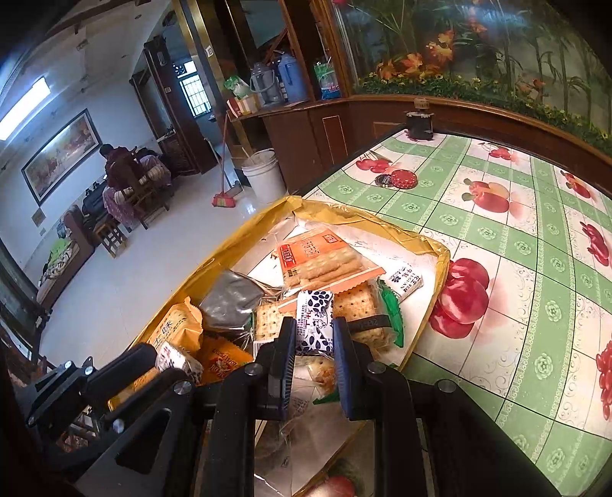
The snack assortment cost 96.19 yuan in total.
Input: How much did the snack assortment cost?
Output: 96.19 yuan
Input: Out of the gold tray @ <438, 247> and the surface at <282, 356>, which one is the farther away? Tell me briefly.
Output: The gold tray @ <438, 247>, by depth.
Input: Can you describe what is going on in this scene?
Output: A black gripper is holding a small patterned packet above a gold-edged container of wrapped snacks, beside a table covered with a fruit-print cloth. Behind it is a room with a pale shiny floor, a framed picture on the wall and a person sitting in the background. A planted display with orange flowers or leaves runs along the upper right.
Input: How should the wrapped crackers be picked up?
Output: Gently, by the wrapper edges, without squeezing.
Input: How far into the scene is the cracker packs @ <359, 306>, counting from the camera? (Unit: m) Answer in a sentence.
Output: The camera is 0.149 m from the cracker packs @ <359, 306>.
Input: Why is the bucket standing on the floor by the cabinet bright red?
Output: The bucket by the cabinet is white, not bright red.
